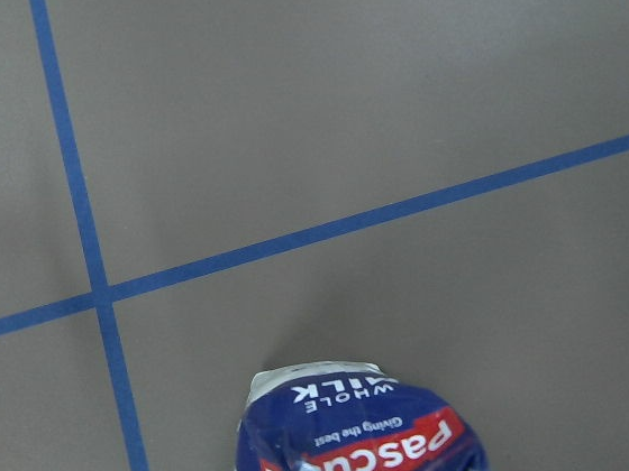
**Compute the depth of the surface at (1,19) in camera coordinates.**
355 mm.

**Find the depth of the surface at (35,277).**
324 mm.

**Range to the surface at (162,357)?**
316 mm.

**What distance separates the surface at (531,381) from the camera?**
313 mm.

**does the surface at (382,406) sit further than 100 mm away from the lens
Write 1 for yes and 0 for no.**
1

